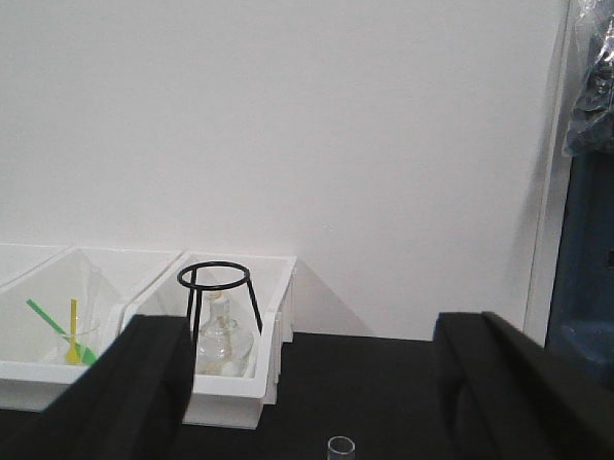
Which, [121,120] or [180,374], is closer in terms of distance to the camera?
[180,374]

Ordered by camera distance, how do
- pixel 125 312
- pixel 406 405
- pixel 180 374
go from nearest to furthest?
pixel 180 374 < pixel 125 312 < pixel 406 405

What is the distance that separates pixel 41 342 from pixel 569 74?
2.307ft

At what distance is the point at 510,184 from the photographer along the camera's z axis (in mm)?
646

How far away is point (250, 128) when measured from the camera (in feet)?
2.157

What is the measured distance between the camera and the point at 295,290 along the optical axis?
0.714m

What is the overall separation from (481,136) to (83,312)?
57.7cm

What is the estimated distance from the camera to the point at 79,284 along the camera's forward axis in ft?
2.321

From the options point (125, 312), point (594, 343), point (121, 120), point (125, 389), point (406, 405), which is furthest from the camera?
point (121, 120)

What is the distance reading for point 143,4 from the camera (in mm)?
627

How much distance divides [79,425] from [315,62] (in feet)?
1.983

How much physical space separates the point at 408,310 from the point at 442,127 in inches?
9.89

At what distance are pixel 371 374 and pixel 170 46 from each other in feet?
1.567

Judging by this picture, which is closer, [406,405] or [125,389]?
[125,389]

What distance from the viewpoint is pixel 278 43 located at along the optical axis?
0.626 m

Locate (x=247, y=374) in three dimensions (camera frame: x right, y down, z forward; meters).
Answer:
(-0.070, 0.169, 0.607)

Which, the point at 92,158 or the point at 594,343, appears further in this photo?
the point at 92,158

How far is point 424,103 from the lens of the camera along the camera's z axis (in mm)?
629

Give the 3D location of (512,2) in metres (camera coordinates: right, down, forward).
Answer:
(0.240, -0.266, 0.589)

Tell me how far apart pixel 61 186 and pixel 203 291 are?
0.292 meters

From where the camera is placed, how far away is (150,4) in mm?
627

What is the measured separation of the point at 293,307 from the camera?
71.1 centimetres

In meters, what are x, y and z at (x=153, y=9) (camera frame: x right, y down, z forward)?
(-0.189, -0.273, 0.628)
